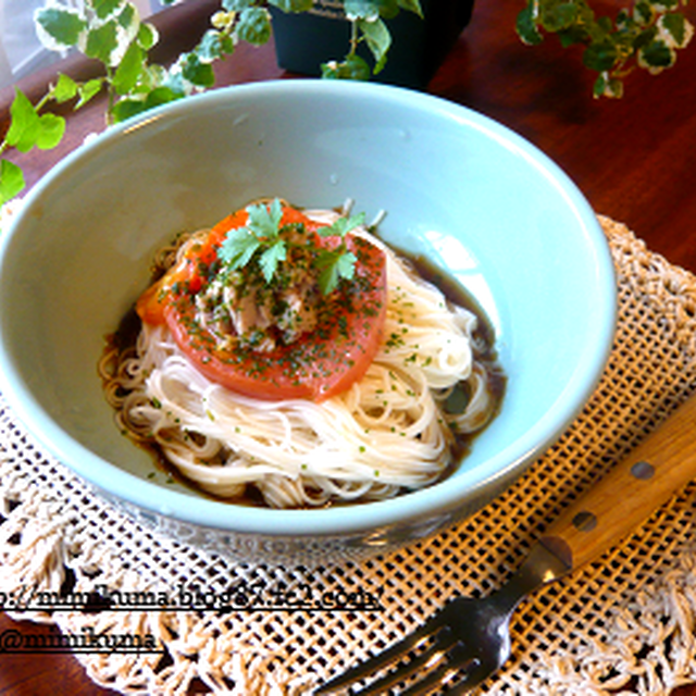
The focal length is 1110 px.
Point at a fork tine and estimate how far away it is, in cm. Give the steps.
Pixel: (380, 659)
Edge pixels: (314, 695), (438, 623)
Size in the image = sqrt((438 - 314)**2 + (695 - 623)**2) = 143 px
Real size ~ 4.0 cm
Distance from the camera = focal length * real size / size in the image = 1110 * 4.0 / 143 = 31.0 cm
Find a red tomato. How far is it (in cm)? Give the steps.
Pixel: (284, 362)
Edge pixels: (136, 308), (380, 334)
Size in the image = sqrt((380 - 136)**2 + (334 - 308)**2) = 245 px
Real size ~ 7.9 cm
Distance from the camera = focal length * real size / size in the image = 1110 * 7.9 / 245 = 35.8 cm
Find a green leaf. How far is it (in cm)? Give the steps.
Pixel: (22, 123)
Edge pixels: (22, 91), (23, 151)
Size in the image = sqrt((23 - 22)**2 + (151 - 91)**2) = 60 px
Real size ~ 2.1 cm
Distance from the camera = focal length * real size / size in the image = 1110 * 2.1 / 60 = 38.9 cm
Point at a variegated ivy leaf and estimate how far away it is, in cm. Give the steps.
Pixel: (376, 39)
Edge pixels: (371, 21), (383, 66)
Size in the image = sqrt((383 - 371)**2 + (66 - 21)**2) = 47 px
Real size ~ 1.7 cm
Distance from the camera = focal length * real size / size in the image = 1110 * 1.7 / 47 = 40.1 cm
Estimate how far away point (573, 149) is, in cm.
44.8
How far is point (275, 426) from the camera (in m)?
0.357
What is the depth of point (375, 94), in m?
0.383
